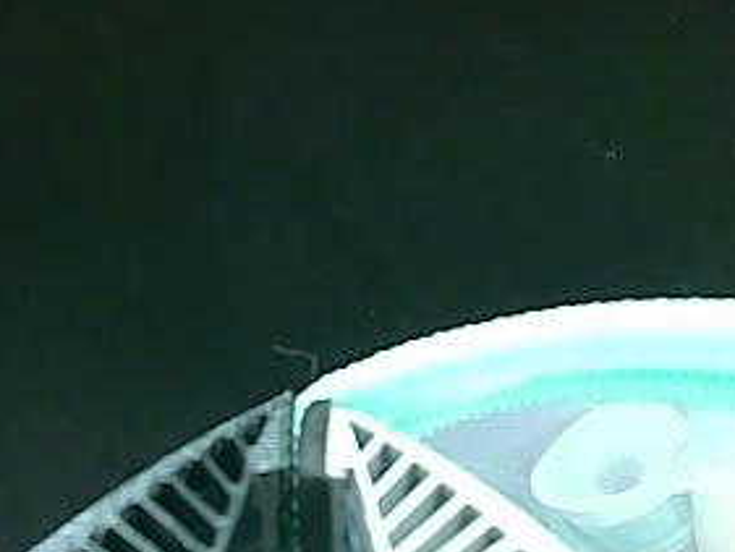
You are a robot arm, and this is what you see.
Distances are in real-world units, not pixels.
pixel (105, 113) to pixel (587, 43) straight line:
0.111 metres.
dist pixel (482, 98) to pixel (24, 181):
0.106 metres.
lens-to-pixel (668, 77) distance:
0.263 metres.
depth of pixel (587, 43):
0.265 metres.
pixel (626, 137) distance to camera:
0.263 metres.
spatial distance pixel (668, 77) to pixel (626, 137):
0.016 metres.
